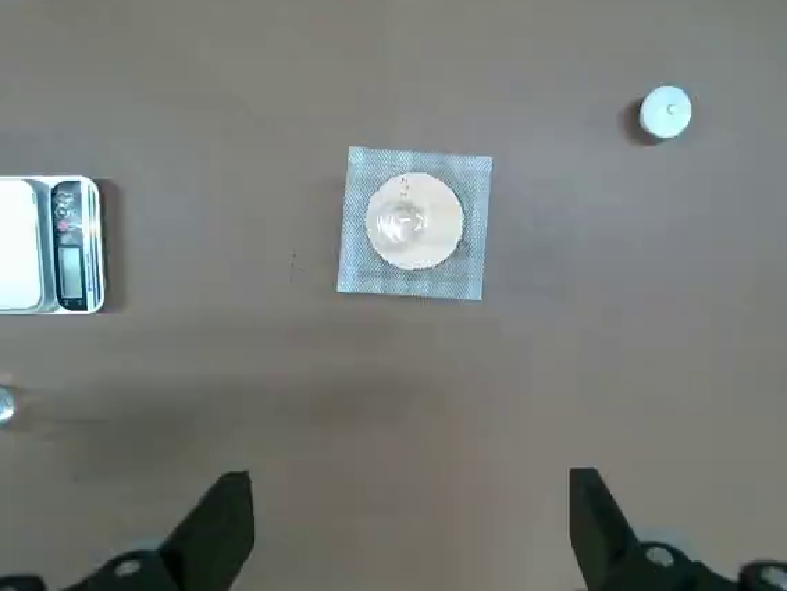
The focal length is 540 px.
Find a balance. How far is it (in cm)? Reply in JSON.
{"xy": [49, 213], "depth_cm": 56.9}
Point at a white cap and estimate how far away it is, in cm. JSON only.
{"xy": [663, 116], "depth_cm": 54.7}
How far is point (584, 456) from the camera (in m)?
0.611
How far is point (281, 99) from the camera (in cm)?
58.3
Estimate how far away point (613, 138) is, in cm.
58.5
